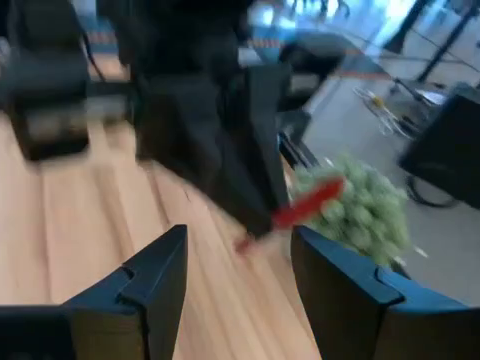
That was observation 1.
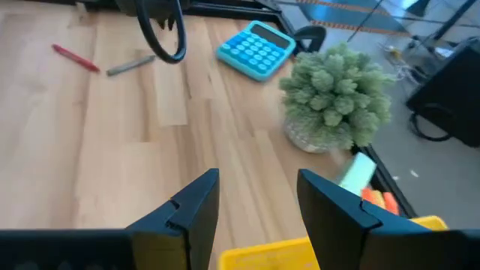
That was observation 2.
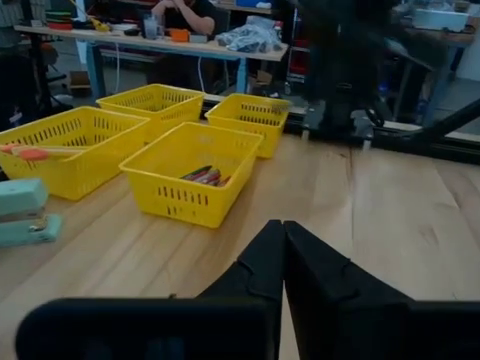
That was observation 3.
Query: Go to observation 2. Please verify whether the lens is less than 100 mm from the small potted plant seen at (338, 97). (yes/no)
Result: no
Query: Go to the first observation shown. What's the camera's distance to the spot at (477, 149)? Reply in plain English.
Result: Roughly 1942 mm from the viewpoint.
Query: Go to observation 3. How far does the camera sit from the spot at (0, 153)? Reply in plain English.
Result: 345 mm, roughly.
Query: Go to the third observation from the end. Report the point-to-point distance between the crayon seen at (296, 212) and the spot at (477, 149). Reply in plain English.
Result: It comes to 2246 mm.
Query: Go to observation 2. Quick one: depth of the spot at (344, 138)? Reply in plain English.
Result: That's 301 mm.
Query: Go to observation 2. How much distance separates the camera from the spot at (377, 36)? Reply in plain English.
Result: 2676 mm or so.
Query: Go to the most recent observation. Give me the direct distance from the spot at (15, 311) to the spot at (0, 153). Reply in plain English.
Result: About 185 mm.
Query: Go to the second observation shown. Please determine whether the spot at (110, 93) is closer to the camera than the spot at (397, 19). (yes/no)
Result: yes
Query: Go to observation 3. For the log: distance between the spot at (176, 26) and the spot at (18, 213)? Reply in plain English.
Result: About 2245 mm.
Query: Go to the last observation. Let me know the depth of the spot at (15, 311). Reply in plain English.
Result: About 237 mm from the camera.
